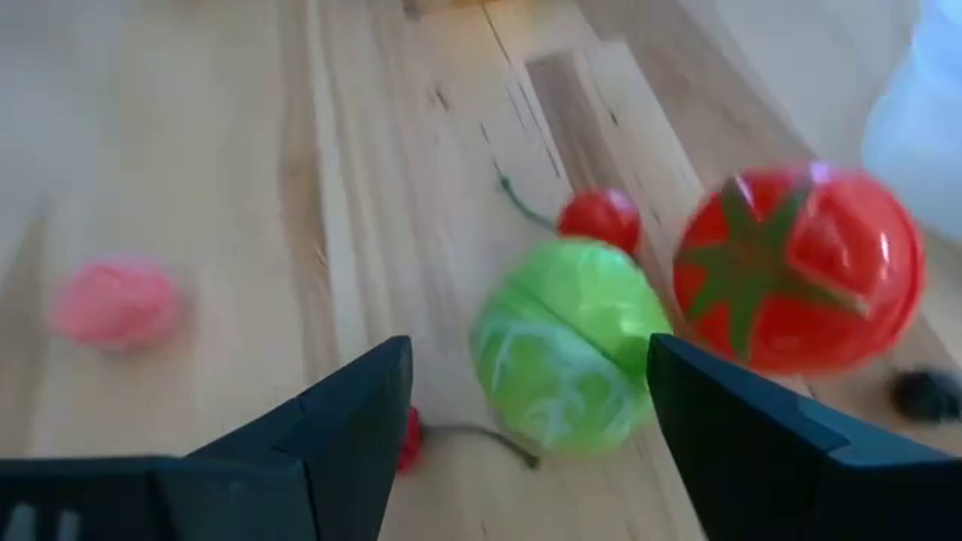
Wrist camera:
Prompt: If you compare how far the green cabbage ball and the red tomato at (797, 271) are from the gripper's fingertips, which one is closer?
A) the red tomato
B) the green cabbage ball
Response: B

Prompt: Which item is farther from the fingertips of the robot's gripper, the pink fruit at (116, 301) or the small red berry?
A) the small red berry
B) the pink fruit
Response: B

